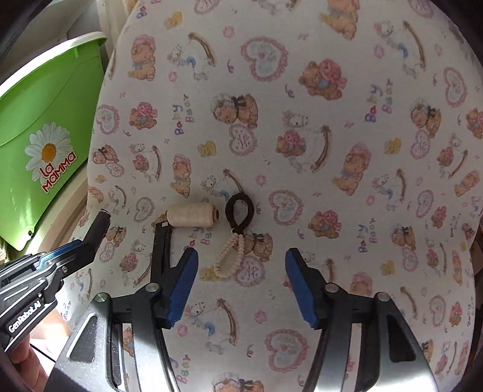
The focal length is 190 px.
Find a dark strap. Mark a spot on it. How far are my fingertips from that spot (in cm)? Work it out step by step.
Where the fingertips would meet: pixel (243, 254), depth ≈ 12.9 cm
Dark strap: pixel (242, 196), depth ≈ 17.8 cm
Ahead = object depth - fingertip depth = 17.8 - 12.9 = 4.9 cm
Right of the fingertips ≈ 0.0 cm
Down from the fingertips ≈ -4.3 cm
Total distance = √(ahead² + right² + down²) = √(4.9² + 0.0² + (-4.3)²) = 6.5 cm
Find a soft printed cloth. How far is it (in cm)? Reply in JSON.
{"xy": [343, 113], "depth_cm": 11.0}
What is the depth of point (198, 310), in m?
0.131
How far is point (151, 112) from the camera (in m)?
0.152
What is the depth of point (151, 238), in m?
0.183
